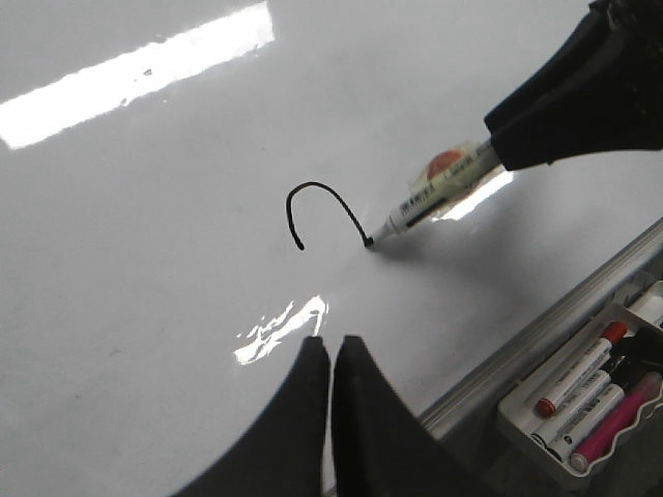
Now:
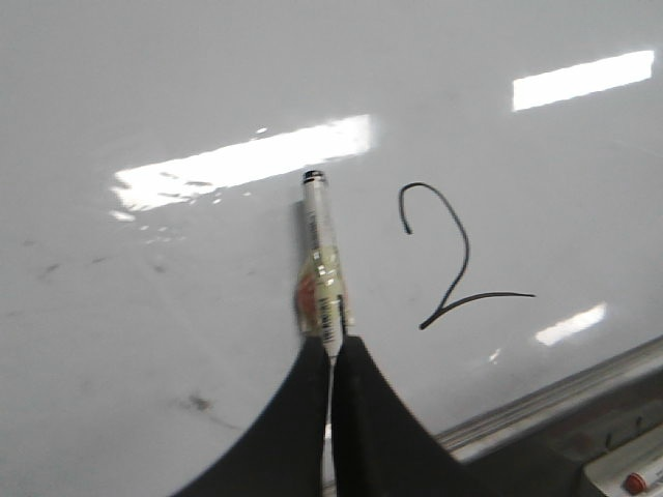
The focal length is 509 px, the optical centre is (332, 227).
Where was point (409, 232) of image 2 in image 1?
[301, 247]
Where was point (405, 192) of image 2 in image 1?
[293, 199]
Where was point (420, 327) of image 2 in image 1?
hidden
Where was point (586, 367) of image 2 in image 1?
[495, 348]
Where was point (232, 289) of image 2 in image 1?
[98, 374]
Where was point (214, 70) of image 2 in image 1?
[18, 83]
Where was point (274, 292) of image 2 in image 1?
[150, 364]
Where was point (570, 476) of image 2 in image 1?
[486, 414]
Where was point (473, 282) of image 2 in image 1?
[377, 288]
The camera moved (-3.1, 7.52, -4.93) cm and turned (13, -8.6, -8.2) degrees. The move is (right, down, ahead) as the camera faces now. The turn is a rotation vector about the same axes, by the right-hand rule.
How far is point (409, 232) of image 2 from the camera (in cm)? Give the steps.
In image 1: (301, 247)
Lens distortion: small
Without the rotation = (301, 247) rotated by (-13, 8.6, 8.2) degrees = (367, 366)
Shift in y = 366 - 232 = 134 px
Pixels from centre = 366 - 227 = 139 px
Depth = (focal length * move down - pixels from centre * move ahead) / shift = (509 * 7.52 - 139 * (-4.93)) / 134 = (3827.68 - (-685.27)) / 134 = 4512.95 / 134 = 33.7 cm
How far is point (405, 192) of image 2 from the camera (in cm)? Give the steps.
In image 1: (293, 199)
Lens distortion: small
Without the rotation = (293, 199) rotated by (-13, 8.6, 8.2) degrees = (366, 315)
Shift in y = 315 - 192 = 123 px
Pixels from centre = 315 - 227 = 88 px
Depth = (focal length * move down - pixels from centre * move ahead) / shift = (509 * 7.52 - 88 * (-4.93)) / 123 = (3827.68 - (-433.84)) / 123 = 4261.52 / 123 = 34.6 cm
